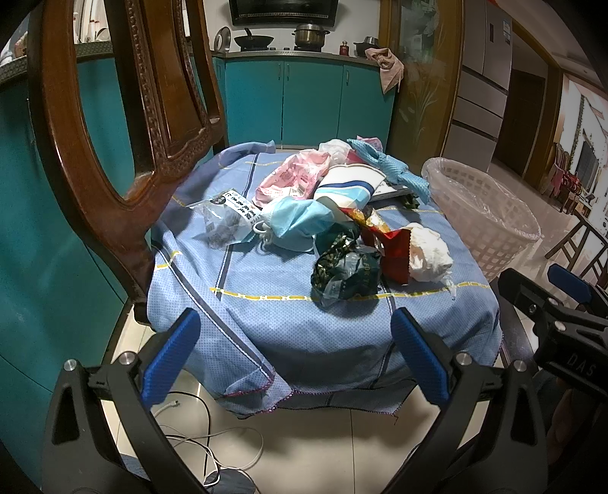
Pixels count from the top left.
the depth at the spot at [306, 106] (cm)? 147.1
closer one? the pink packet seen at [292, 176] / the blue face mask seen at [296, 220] blue face mask
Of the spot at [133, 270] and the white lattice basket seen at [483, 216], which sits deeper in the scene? white lattice basket seen at [483, 216]
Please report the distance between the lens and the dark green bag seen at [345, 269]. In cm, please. 18.9
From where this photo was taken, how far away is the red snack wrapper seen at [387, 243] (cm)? 20.1
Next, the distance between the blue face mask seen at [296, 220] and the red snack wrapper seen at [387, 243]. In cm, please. 9.2
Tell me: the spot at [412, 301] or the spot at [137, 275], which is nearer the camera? spot at [137, 275]
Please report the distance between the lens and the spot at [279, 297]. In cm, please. 21.2
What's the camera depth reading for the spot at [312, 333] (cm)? 19.1
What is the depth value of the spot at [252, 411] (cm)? 20.4
